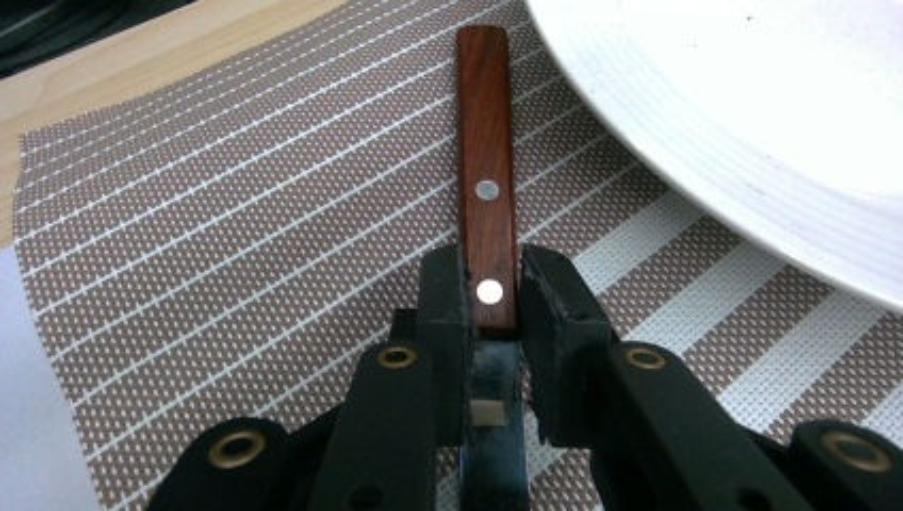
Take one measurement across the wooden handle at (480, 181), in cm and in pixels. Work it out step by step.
True span ≈ 1.1 cm
Edge pixels: (460, 182), (511, 181)
Span in pixels = √((511 - 460)² + (182 - 181)²) = 51 px
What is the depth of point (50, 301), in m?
0.113
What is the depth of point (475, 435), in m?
0.083
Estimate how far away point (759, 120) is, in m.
0.129
